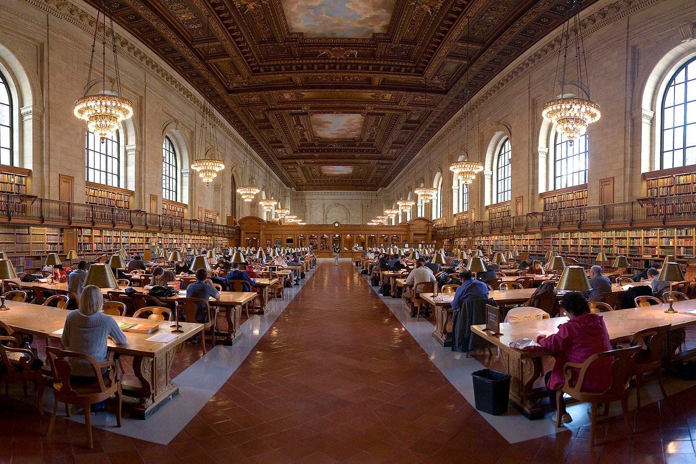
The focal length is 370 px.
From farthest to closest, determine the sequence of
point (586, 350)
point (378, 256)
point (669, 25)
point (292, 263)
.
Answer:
point (378, 256), point (292, 263), point (669, 25), point (586, 350)

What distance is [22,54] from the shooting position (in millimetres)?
10461

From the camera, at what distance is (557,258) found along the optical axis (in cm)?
648

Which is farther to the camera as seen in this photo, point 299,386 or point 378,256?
point 378,256

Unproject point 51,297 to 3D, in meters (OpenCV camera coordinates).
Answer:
(-4.14, 0.92, 5.19)

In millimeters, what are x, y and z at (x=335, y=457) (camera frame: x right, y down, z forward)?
(-91, 1678, 2768)

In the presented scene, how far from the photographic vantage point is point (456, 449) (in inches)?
112

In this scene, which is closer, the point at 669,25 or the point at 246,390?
the point at 246,390

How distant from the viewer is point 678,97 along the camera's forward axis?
10.9m

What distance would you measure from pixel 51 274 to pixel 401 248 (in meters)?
23.6

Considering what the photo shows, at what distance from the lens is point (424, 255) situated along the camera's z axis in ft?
39.4

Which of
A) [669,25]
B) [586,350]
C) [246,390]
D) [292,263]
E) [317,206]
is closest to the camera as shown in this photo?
[586,350]

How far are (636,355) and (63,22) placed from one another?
52.1 ft

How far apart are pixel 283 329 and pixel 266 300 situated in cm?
227

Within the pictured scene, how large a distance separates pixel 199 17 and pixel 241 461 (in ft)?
42.8

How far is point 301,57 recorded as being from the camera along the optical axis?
1420cm

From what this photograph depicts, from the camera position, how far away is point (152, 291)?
5.84 meters

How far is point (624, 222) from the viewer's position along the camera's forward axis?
10.8 metres

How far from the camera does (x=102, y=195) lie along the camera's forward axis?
46.0 feet

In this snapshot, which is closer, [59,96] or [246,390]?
[246,390]

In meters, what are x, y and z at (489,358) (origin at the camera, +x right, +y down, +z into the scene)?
(1.92, 1.73, 5.05)

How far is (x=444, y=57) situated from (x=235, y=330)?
12.7 m

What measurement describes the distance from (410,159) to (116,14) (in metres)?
24.2
